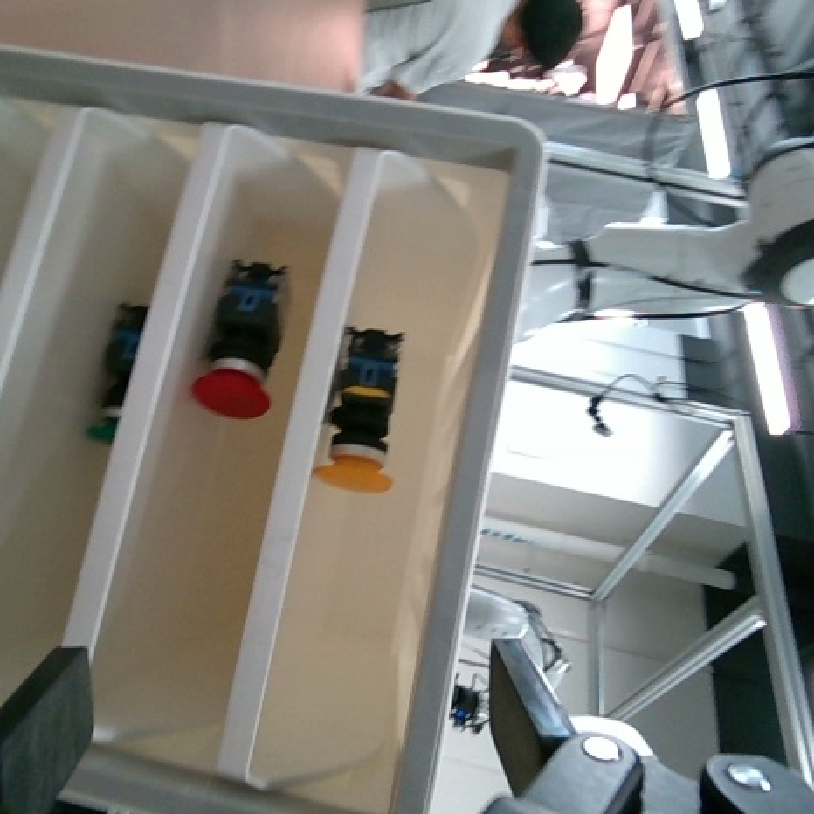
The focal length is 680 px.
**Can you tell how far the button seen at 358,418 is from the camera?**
approx. 13.0in

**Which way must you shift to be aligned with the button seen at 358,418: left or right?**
right

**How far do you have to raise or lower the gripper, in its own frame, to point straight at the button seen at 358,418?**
up by 1.6in

